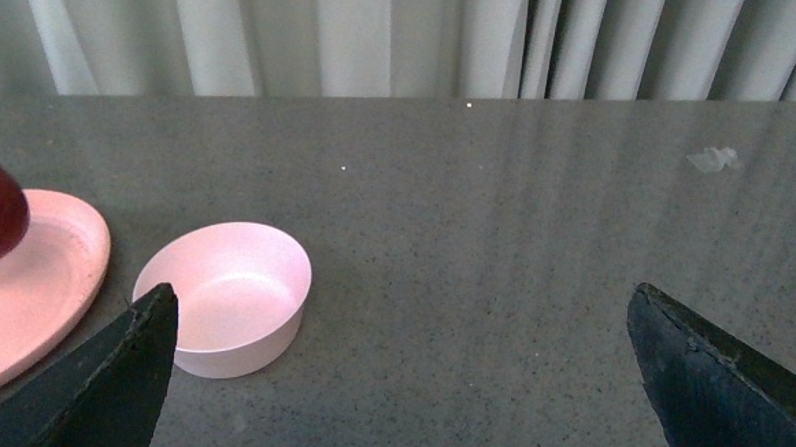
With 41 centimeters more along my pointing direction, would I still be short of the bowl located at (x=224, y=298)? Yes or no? no
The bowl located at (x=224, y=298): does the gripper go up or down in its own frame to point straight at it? Shift down.
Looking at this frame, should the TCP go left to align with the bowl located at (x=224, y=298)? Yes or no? yes
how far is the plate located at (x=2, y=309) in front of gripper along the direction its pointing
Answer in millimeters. 227 millimeters more.
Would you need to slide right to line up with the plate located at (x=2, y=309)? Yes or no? no
